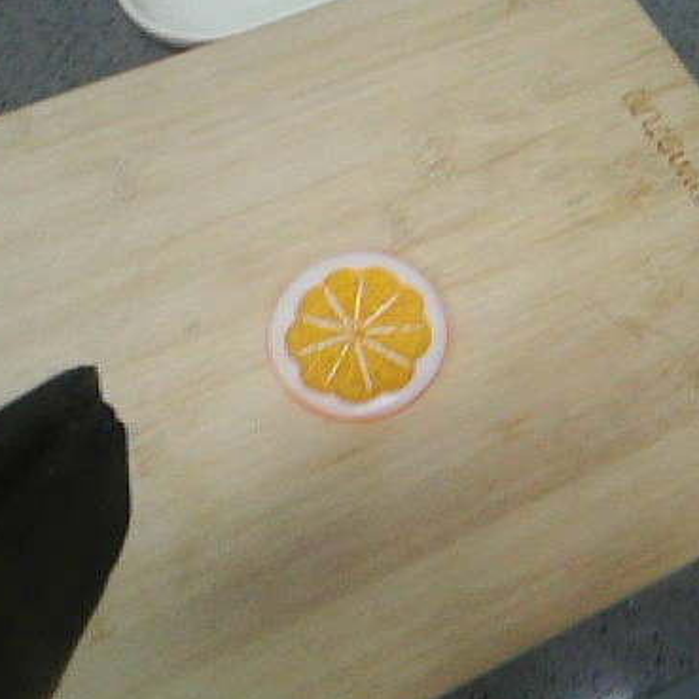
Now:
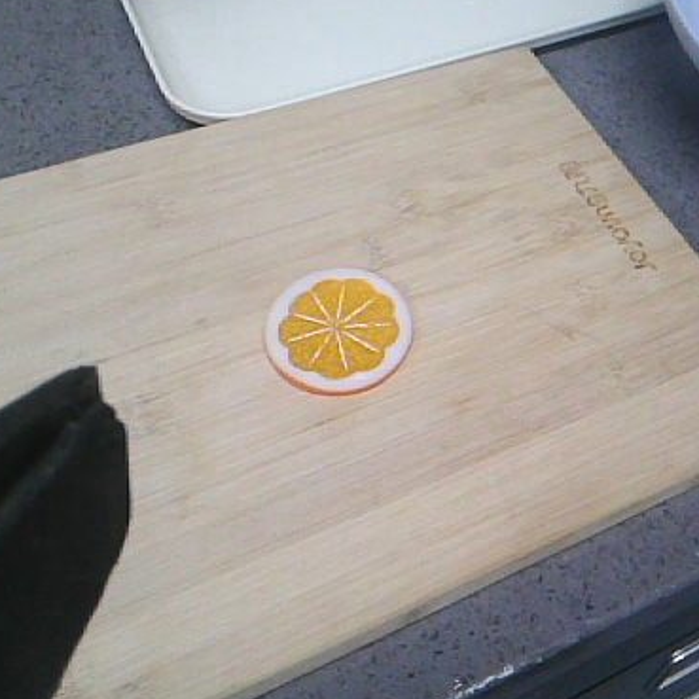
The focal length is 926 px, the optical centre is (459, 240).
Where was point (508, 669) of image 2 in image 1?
out of view
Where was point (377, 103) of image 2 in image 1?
[393, 11]
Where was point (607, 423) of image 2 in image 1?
[684, 447]
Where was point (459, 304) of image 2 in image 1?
[503, 291]
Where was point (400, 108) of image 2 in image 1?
[422, 18]
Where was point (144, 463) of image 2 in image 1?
[137, 520]
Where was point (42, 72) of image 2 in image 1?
out of view
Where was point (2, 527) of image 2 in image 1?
on the gripper
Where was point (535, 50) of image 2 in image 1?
out of view
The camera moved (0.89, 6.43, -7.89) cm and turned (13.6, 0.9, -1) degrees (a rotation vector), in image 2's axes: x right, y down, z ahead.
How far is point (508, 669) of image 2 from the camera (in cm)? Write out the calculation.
Same point in image 1: out of view, so can't triangulate
Depth by eye ≈ 29.7 cm
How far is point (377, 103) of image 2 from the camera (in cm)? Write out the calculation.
Same point in image 1: (393, 11)
Lens distortion: small
With the camera's turn undone = (393, 11) rotated by (-13.6, -0.9, 1) degrees = (382, 234)
Parallax in y = 234 − 103 = 131 px
Pixels from centre = 234 − 240 = -6 px
Depth = (focal length × move down − pixels from centre × move ahead) / parallax = (926 × 6.43 − (-6) × (-7.89)) / 131 = (5954.18 − 47.34) / 131 = 5906.84 / 131 = 45.1 cm
